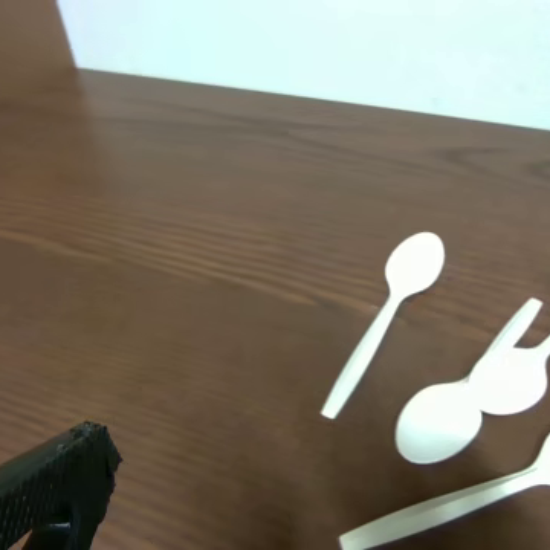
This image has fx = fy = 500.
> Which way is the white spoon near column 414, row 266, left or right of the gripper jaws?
right
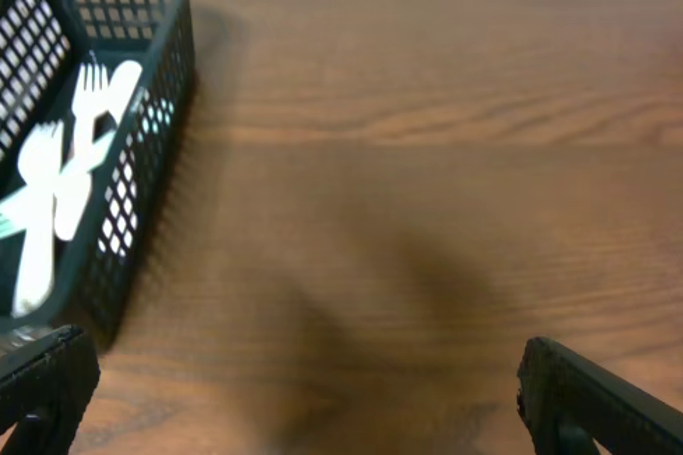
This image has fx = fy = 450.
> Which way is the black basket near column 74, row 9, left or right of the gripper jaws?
left
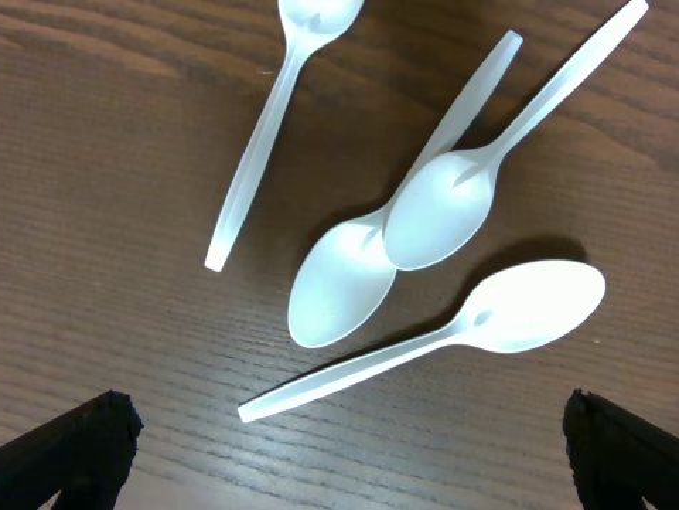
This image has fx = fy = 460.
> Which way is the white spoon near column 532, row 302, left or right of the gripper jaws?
right
